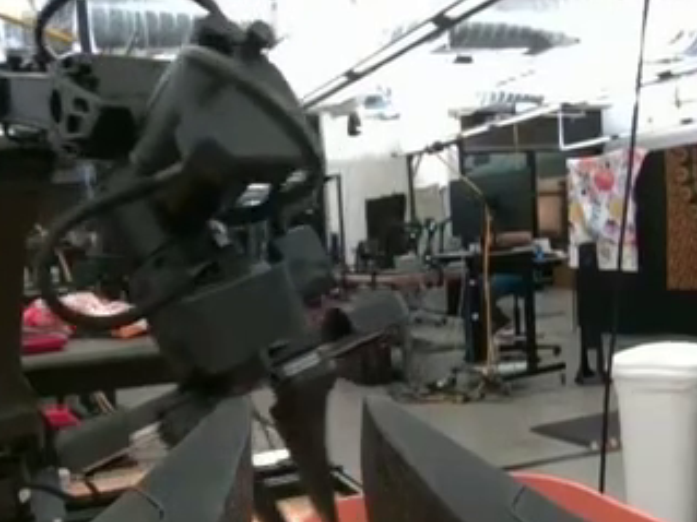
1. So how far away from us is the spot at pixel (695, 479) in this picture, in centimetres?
250.4
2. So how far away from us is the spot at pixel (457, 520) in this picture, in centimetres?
7.0
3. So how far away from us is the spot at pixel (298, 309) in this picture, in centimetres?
34.7
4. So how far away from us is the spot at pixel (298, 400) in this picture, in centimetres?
34.1
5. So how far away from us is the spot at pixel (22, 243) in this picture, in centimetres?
60.2
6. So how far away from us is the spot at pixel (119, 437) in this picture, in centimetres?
33.5
